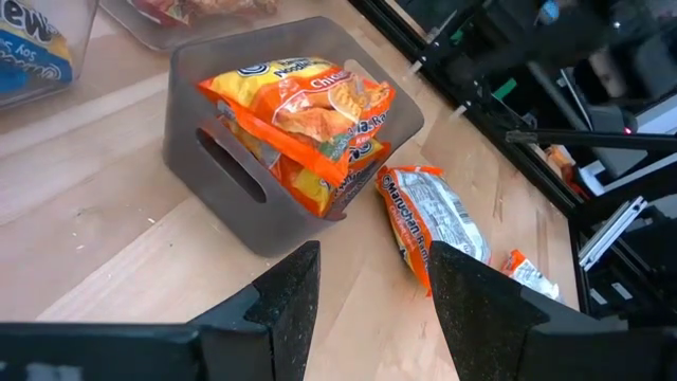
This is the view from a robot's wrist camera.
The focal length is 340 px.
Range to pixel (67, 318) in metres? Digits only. 0.173
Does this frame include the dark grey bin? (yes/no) yes
